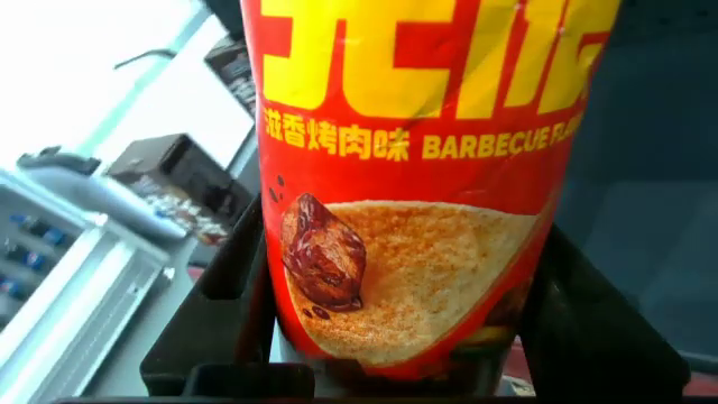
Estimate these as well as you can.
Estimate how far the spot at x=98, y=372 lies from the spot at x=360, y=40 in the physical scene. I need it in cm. Best guess: 157.5 centimetres.
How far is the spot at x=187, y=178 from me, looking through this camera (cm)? Roughly 31.4 centimetres from the viewpoint.
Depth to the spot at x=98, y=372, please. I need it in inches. Its depth is about 47.9 inches.
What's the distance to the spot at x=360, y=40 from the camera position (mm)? It's roughly 54 millimetres from the lens.
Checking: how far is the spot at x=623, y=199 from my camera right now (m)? The depth is 0.267 metres.
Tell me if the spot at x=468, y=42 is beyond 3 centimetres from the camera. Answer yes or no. yes
